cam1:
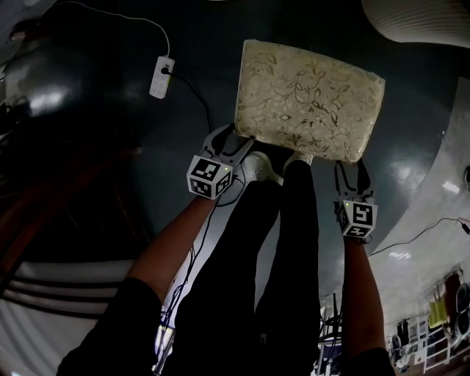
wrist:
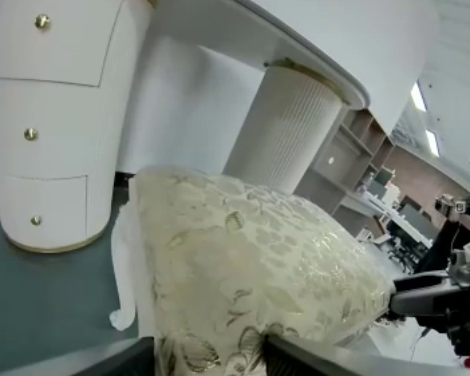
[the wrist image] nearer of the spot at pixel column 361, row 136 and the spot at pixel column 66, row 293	The spot at pixel column 66, row 293.
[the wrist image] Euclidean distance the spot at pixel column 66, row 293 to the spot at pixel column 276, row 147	72.3 cm.
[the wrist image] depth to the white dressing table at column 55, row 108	32.9 cm.
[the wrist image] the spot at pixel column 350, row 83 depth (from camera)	54.6 cm.
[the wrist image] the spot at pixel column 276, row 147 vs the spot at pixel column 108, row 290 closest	The spot at pixel column 108, row 290.
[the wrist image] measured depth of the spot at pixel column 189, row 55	79.1 cm.
